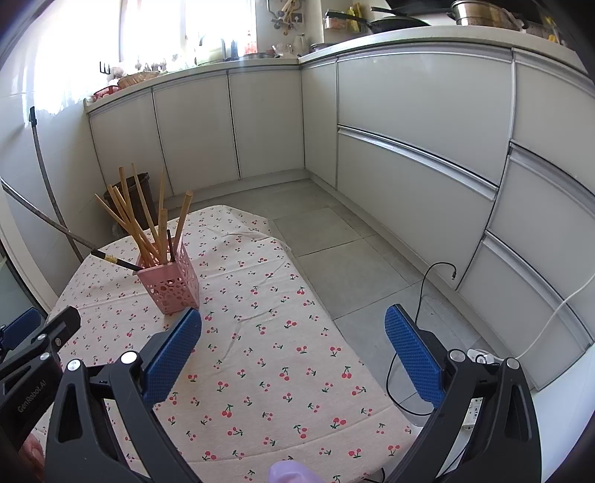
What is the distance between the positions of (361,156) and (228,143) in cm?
71.8

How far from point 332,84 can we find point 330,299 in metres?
0.875

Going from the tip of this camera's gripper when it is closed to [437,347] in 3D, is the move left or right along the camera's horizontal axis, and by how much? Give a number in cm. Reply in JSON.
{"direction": "right", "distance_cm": 5.6}

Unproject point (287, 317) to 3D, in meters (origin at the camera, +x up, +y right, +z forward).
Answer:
(-0.105, -0.008, 0.323)

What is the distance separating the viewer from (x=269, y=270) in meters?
0.407

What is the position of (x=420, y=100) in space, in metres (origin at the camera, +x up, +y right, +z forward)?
(0.391, 0.343, 0.458)

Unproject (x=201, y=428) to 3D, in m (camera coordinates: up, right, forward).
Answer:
(-0.214, -0.107, 0.187)

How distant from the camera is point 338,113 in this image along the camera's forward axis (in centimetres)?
85.4

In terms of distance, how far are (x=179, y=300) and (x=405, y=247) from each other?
0.729 metres

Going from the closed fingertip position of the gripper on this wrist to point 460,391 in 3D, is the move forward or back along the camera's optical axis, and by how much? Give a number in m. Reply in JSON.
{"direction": "back", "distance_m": 0.084}

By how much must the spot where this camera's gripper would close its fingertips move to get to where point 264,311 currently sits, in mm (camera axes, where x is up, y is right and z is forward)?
(-63, -45, 205)

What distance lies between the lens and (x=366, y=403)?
21.0 centimetres

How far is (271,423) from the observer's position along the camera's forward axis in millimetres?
199

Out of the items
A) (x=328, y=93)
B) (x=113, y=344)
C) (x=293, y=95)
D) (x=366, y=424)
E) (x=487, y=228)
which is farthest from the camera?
(x=293, y=95)

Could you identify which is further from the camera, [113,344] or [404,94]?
[404,94]

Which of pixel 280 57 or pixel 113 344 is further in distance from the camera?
pixel 280 57

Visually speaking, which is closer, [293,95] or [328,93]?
[328,93]

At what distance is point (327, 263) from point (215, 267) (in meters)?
0.469

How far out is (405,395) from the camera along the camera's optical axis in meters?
0.407

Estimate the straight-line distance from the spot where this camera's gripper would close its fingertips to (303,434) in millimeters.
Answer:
179

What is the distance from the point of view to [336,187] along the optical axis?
107.4 centimetres

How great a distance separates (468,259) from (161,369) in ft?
2.128

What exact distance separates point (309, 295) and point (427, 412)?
422mm

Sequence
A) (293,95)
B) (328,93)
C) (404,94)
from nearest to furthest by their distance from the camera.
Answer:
(404,94), (328,93), (293,95)

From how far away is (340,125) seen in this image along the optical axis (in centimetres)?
87.0

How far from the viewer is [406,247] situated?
2.451ft

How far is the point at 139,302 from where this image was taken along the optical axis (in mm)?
345
